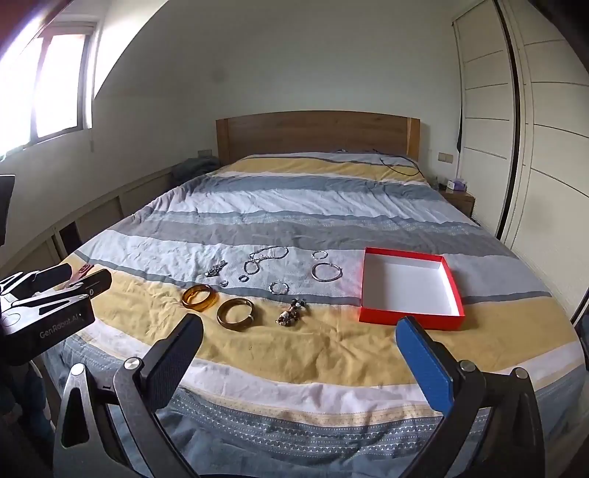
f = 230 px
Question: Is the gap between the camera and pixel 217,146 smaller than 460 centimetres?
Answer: yes

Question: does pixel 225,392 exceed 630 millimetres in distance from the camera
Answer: no

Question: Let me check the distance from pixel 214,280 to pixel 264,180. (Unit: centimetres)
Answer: 99.1 centimetres

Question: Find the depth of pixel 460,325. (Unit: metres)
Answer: 0.335 metres

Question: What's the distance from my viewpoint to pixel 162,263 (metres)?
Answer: 0.552 metres

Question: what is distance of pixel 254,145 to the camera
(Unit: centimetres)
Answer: 188.8 centimetres

